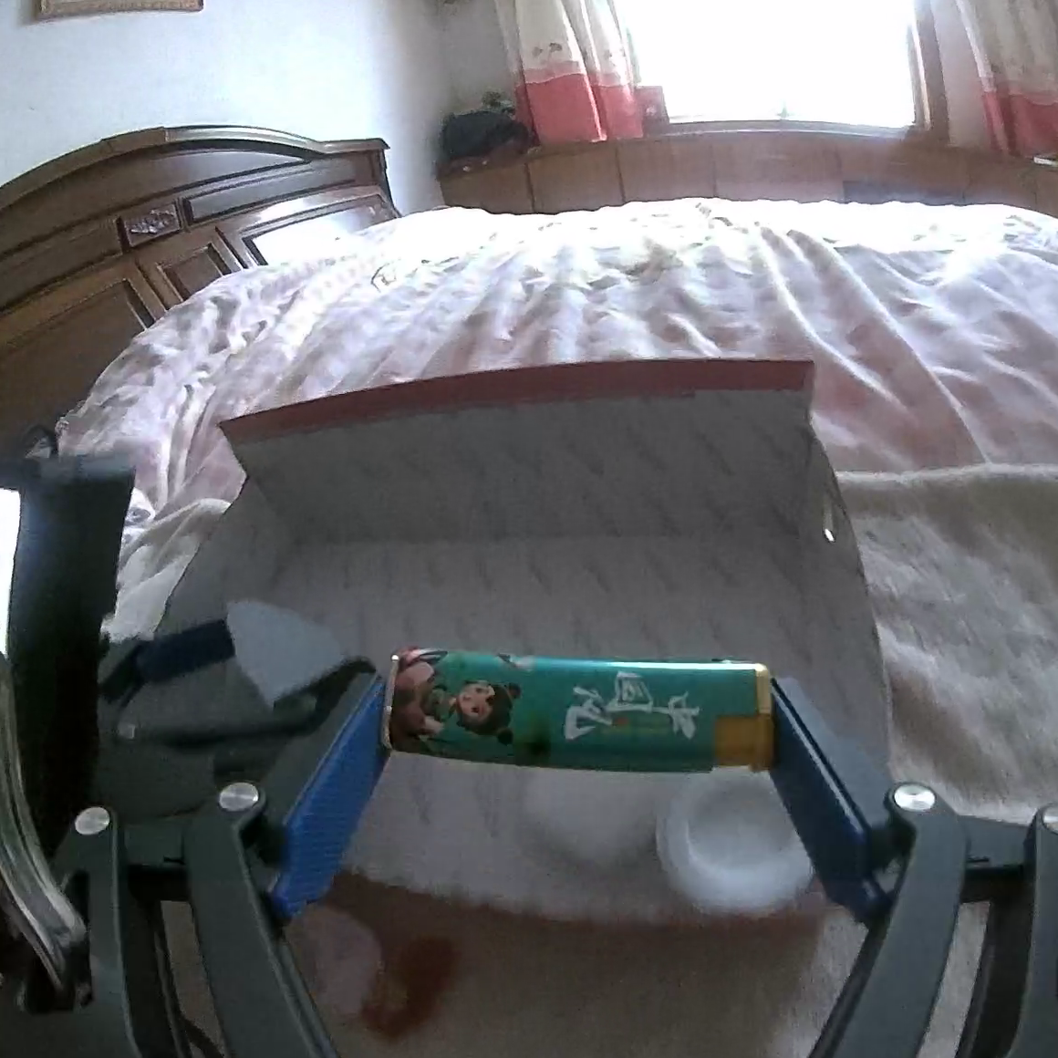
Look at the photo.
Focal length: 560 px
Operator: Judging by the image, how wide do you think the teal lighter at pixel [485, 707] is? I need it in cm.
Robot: 2.1 cm
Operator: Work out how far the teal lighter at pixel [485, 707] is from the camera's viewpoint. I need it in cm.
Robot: 10.5 cm
